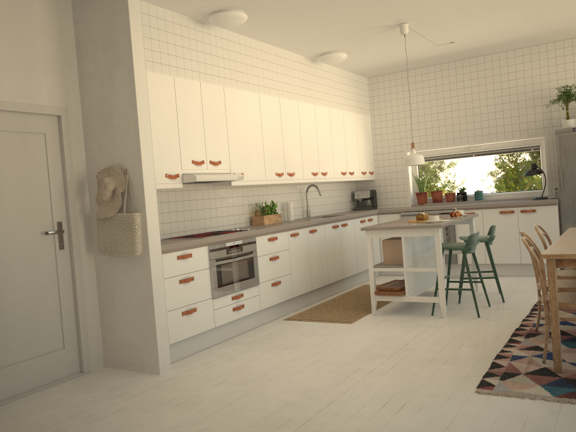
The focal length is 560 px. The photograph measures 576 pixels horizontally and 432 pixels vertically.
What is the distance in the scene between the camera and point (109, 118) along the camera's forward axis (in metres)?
4.19

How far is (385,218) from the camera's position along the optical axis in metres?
7.78

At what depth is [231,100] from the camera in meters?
5.46

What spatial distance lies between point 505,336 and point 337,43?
3636 mm

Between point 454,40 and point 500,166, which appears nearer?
point 454,40

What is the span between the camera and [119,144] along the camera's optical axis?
164 inches

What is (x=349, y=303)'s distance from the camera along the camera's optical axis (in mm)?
6081

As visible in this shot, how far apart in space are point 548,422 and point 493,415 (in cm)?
26

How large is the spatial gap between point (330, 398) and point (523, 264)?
14.7 feet

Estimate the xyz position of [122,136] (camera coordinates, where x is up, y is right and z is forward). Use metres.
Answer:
(0.59, -1.23, 4.13)

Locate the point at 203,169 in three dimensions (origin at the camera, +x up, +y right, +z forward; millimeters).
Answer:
(419, -769, 5046)

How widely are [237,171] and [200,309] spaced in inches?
59.4

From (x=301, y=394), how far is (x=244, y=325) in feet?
5.85

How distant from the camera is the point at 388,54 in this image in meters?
6.99

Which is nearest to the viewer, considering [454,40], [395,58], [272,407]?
[272,407]

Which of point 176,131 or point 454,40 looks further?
point 454,40

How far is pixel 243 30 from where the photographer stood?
18.1ft

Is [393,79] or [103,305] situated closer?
[103,305]

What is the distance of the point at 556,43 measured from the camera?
23.0ft

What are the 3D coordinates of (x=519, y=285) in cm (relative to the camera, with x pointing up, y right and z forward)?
(-79, 265, 638)

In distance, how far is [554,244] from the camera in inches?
150

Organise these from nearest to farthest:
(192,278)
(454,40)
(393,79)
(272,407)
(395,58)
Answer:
(272,407) < (192,278) < (454,40) < (395,58) < (393,79)

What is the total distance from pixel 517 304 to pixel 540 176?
103 inches
